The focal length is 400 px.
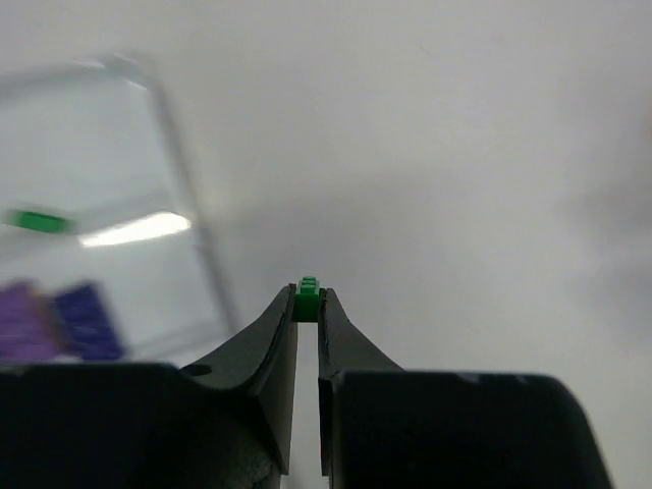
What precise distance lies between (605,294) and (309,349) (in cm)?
45.2

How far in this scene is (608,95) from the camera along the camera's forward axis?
41.4 cm

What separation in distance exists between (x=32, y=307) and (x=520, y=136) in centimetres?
44.3

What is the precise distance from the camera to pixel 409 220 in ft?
1.19

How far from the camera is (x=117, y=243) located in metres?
0.30

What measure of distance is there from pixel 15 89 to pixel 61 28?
0.06 meters

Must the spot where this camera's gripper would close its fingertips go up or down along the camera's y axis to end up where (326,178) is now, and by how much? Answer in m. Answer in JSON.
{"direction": "up", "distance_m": 0.076}

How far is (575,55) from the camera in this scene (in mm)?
401

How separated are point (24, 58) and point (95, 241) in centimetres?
13.9

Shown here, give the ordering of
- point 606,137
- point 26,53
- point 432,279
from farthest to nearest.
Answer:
point 606,137 → point 432,279 → point 26,53

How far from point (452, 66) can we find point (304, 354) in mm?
362

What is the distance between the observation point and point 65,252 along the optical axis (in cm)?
29.1

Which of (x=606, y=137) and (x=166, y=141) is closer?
(x=166, y=141)

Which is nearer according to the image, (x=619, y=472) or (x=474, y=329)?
(x=474, y=329)

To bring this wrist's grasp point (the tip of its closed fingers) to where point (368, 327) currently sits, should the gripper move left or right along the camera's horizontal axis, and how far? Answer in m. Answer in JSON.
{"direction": "right", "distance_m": 0.045}

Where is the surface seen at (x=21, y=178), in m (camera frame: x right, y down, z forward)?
(-0.218, -0.049, 0.284)

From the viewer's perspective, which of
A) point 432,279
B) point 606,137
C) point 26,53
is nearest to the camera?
point 26,53

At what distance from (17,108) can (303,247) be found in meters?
0.23

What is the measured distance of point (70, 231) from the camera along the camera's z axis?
0.29 meters

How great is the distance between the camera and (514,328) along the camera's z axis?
1.292 feet

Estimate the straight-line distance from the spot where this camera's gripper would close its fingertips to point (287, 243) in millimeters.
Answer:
188

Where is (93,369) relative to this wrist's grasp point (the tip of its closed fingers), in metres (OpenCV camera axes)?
(-0.014, -0.007, -0.116)

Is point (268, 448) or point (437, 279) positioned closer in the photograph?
point (268, 448)

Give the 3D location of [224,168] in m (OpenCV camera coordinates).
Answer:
(-0.080, -0.063, 0.320)

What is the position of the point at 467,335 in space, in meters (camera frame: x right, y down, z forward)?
(0.136, 0.085, 0.380)

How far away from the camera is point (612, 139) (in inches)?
16.41

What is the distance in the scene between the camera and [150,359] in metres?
0.31
